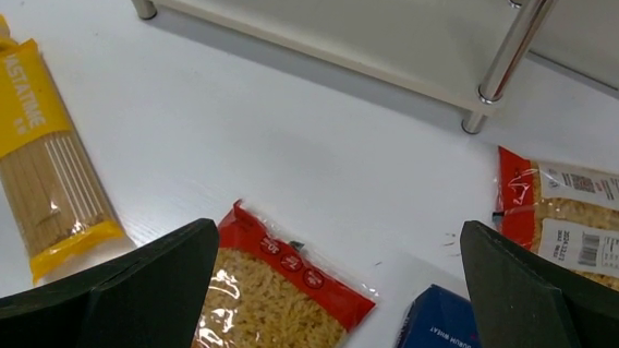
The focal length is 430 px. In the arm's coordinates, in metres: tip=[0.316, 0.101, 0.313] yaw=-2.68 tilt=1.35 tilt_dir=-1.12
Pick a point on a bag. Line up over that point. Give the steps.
Bag: pixel (277, 313)
Spot straight below the gripper: (333, 334)
Gap right in the image ≈ -0.051 m
Gap up in the image ≈ 0.015 m
Image right, in the arm's axes = (cos(yaw), sin(yaw)) = (cos(-2.68), sin(-2.68)) = (-0.895, -0.445)
Image up, in the arm's axes = (-sin(yaw), cos(yaw)) = (0.445, -0.895)
Move = gap right * image right + gap up * image up = -0.051 * (-0.895, -0.445) + 0.015 * (0.445, -0.895) = (0.052, 0.009) m
Goal = tip + move = (0.316, 0.101) + (0.052, 0.009) = (0.368, 0.110) m
Length of the move = sqrt(0.052^2 + 0.009^2) = 0.053 m
Lined up before moving (within 0.02 m)? 0.053 >= 0.02, so no
